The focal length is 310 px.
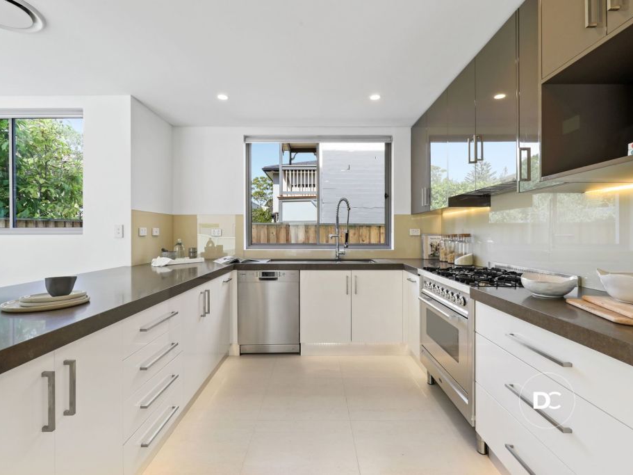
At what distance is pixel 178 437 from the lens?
5.98 ft

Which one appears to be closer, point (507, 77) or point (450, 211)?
point (507, 77)

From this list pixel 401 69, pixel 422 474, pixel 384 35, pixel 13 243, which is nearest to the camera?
pixel 422 474

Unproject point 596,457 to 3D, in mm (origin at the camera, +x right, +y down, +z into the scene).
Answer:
(842, 665, 957)

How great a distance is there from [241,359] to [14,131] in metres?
3.05

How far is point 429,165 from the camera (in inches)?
119

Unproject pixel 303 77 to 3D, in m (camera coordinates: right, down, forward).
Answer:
(-0.10, -1.24, 2.39)

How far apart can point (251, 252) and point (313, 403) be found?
184cm

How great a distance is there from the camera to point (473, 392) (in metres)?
1.72

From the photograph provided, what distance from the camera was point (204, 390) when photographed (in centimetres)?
236

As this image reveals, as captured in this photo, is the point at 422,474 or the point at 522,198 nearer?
the point at 422,474

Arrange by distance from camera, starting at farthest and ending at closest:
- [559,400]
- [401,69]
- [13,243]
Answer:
1. [13,243]
2. [401,69]
3. [559,400]

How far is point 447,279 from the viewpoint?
2.06 metres

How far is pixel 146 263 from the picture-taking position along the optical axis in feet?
9.68

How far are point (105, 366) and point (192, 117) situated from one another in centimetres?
275

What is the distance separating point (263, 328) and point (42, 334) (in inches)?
89.3

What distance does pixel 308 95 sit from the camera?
8.92ft

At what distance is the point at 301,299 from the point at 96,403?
2.03 meters

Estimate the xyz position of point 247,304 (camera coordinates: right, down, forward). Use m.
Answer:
(-0.69, 0.67, 3.03)

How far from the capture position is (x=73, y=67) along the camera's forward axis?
2.22 m

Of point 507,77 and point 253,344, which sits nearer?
point 507,77

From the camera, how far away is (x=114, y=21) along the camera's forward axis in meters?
1.73

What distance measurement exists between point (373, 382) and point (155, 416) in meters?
1.64
